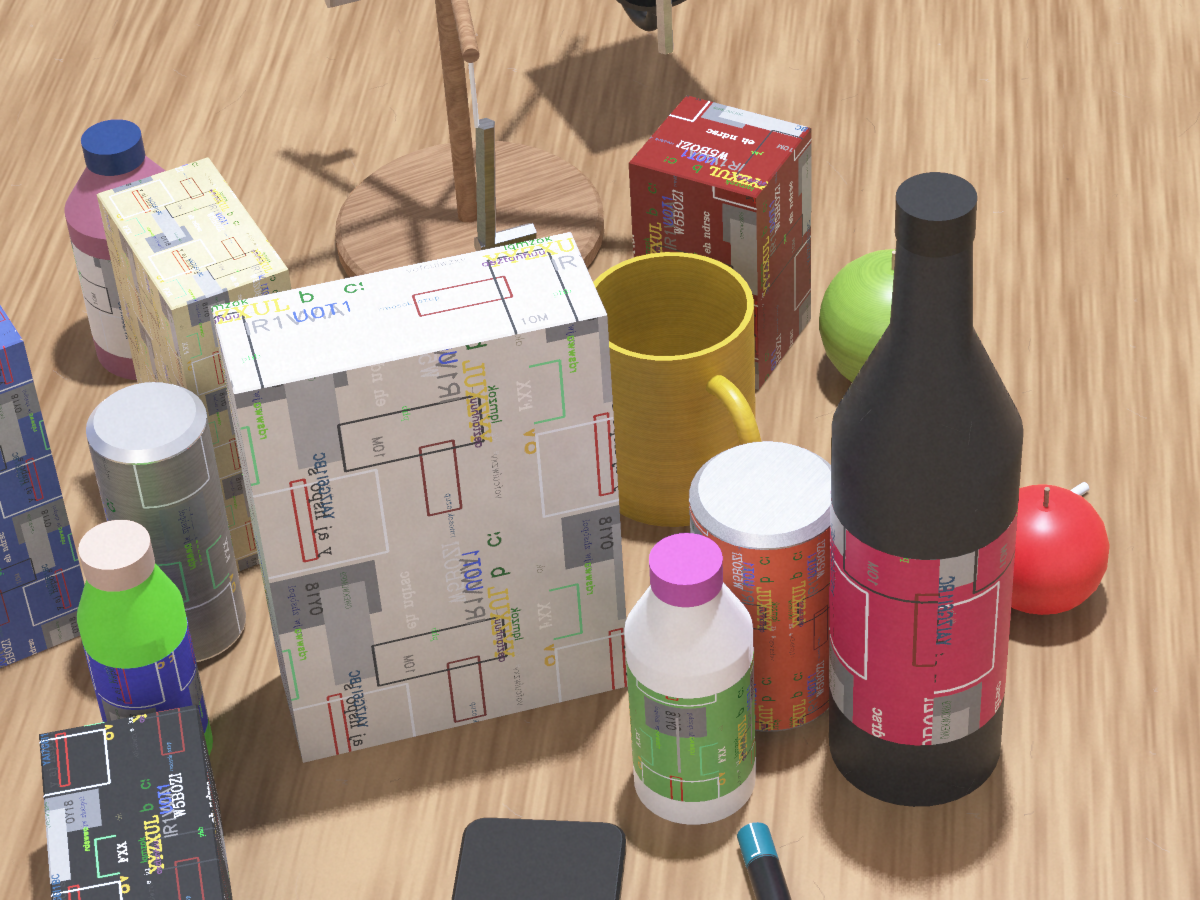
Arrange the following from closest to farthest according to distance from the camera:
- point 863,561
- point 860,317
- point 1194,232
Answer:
point 863,561, point 860,317, point 1194,232

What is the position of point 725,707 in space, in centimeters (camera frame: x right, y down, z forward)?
(5.2, 10.7, 113.1)

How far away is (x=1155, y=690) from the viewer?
3.999 feet

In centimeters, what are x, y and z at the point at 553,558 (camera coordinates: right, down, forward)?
(-2.0, 4.7, 117.1)

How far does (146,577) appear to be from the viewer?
3.742 feet

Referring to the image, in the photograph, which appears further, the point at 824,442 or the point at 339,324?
the point at 824,442

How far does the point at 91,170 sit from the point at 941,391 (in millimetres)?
507

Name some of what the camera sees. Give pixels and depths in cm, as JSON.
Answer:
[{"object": "hex key", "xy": [488, 196], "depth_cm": 128.6}]

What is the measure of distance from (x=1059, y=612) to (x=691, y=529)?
0.194 meters

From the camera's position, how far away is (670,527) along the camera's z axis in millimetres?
1313

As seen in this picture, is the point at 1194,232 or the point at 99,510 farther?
the point at 1194,232

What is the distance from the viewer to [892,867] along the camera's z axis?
1152mm

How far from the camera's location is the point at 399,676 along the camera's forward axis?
119.3 cm

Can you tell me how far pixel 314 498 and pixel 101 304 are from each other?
322mm

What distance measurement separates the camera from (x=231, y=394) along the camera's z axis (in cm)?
109.3

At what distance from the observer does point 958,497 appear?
1054 millimetres

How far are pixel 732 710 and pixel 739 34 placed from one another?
60.9 cm

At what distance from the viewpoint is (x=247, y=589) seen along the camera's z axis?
1296 mm
